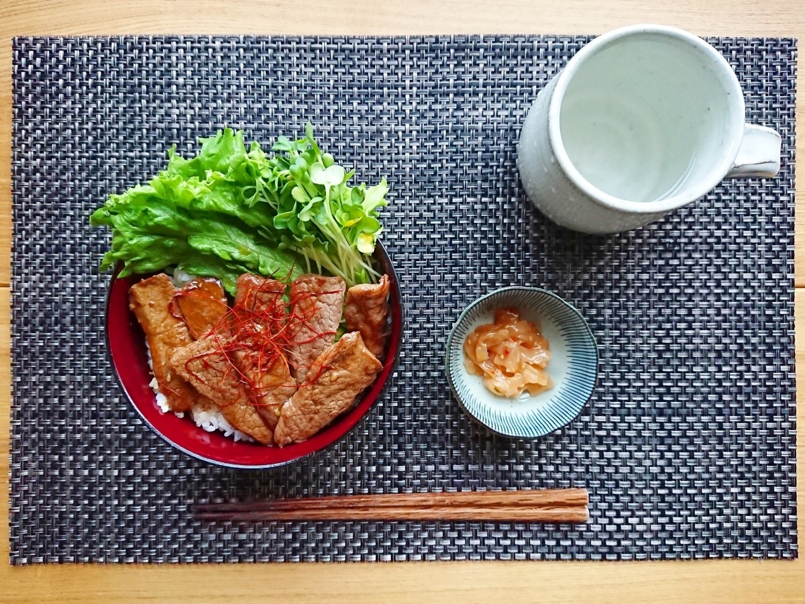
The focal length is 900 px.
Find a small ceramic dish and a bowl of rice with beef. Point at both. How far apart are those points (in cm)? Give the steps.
Small ceramic dish: at (560, 366), depth: about 49.2 cm
Bowl of rice with beef: at (253, 361), depth: about 46.0 cm
Difference across the image: about 16.2 cm
Depth difference = 49.2 - 46.0 = 3.2 cm
Distance = sqrt(difference across the image^2 + depth difference^2) = sqrt(16.2^2 + 3.2^2) = 16.5 cm
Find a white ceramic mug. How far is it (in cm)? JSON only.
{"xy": [638, 131], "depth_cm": 48.5}
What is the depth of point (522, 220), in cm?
50.5
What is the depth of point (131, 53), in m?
0.506
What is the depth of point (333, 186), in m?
0.442
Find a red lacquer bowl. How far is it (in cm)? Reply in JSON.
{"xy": [215, 441], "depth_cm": 46.0}
